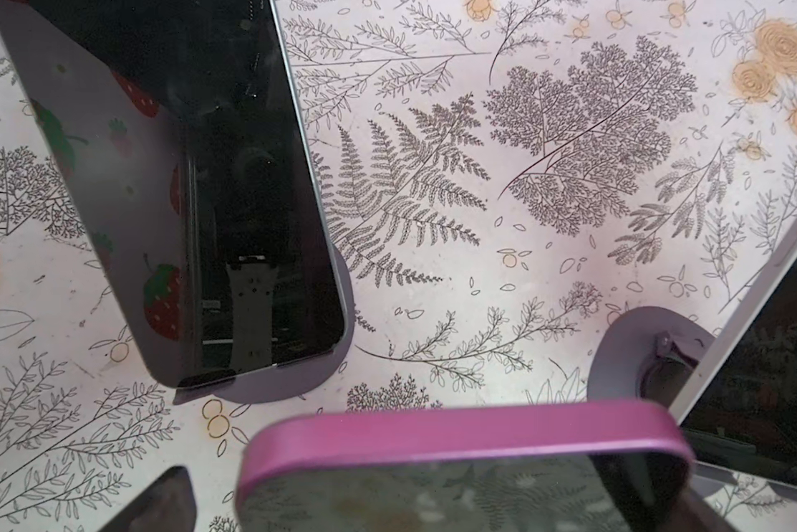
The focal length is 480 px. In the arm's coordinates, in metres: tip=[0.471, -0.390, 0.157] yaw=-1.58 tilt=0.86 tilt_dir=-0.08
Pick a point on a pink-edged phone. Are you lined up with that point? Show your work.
Pink-edged phone: at (486, 517)
Spot straight below the gripper: (418, 495)
Error right in the image ≈ 0.009 m
Error up in the image ≈ -0.001 m
Image right, in the arm's axes = (cos(yaw), sin(yaw)) = (cos(-1.58), sin(-1.58)) = (-0.009, -1.000)
Image up, in the arm's axes = (-sin(yaw), cos(yaw)) = (1.000, -0.009)
Move = error right × image right + error up × image up = 0.009 × (-0.009, -1.000) + (-0.001) × (1.000, -0.009) = (-0.001, -0.009) m
Goal = tip + move = (0.471, -0.390) + (-0.001, -0.009) = (0.470, -0.399) m
Distance to move = √((-0.001)² + (-0.009)²) = 0.009 m
Lined up (within 0.02 m)? 0.009 < 0.02, so yes
